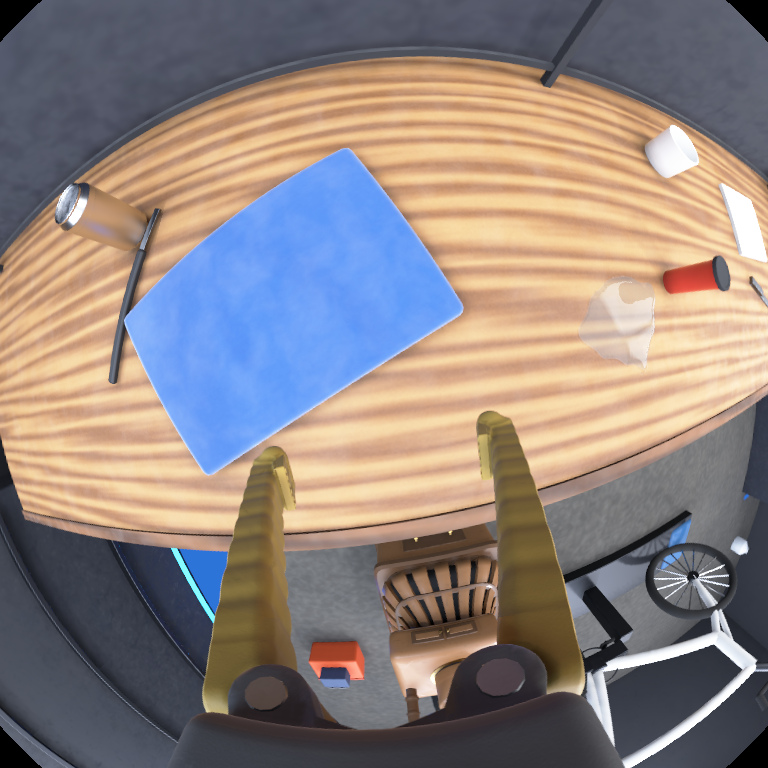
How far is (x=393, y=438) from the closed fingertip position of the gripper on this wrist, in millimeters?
167

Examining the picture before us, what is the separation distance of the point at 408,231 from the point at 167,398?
0.391 metres

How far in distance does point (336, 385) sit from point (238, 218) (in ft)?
0.846

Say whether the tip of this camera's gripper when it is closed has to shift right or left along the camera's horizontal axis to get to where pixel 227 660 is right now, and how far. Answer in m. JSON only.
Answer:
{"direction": "left", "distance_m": 0.037}

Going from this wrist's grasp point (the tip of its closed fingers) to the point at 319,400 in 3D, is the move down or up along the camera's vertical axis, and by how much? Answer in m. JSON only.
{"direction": "up", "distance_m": 0.034}

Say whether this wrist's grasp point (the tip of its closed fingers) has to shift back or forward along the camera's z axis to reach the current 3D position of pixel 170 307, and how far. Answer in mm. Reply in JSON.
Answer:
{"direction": "forward", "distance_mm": 119}

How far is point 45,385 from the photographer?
14.73 inches

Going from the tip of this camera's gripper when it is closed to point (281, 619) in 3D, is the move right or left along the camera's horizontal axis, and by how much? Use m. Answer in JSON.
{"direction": "left", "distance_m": 0.033}

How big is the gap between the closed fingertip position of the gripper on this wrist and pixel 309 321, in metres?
0.199

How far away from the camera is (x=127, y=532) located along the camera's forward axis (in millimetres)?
404

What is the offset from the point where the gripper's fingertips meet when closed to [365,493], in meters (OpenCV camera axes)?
(-0.025, 0.095, 0.174)

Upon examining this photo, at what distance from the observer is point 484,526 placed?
118.8cm

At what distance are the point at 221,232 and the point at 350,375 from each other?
0.260m

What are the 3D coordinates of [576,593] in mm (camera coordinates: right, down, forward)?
(1222, 1329, 1381)

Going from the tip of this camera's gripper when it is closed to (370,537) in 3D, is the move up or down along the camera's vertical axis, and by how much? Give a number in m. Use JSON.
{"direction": "down", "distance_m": 0.165}

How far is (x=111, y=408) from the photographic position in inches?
15.06

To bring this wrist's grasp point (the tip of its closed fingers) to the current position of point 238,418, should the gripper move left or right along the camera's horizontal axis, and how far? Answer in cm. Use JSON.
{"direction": "left", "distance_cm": 18.6}

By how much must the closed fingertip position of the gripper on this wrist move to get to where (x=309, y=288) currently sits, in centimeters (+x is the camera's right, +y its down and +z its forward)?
(-8.8, -16.7, 12.1)

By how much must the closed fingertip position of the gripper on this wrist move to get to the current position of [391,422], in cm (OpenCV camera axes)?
(1.0, -0.5, 16.3)

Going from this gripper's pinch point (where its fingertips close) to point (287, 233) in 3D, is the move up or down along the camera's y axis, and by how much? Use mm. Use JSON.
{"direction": "up", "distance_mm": 239}
